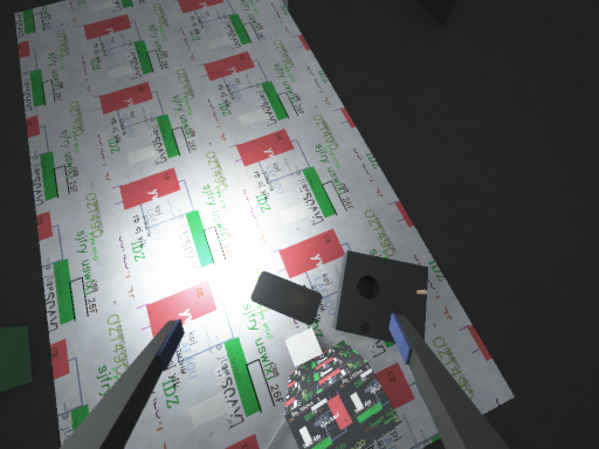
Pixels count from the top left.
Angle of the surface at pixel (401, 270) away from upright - 90 deg
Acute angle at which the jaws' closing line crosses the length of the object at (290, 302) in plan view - 23 deg
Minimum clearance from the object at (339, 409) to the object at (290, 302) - 6 cm
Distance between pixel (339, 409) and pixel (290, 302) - 23 cm
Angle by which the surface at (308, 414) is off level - 0 deg
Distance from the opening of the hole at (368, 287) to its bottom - 4 cm
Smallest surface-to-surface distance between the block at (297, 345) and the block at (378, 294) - 4 cm
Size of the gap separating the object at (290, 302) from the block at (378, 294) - 3 cm
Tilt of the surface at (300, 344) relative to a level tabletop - 1 deg
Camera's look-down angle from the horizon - 73 deg
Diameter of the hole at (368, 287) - 5 cm
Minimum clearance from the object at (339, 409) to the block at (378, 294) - 2 cm
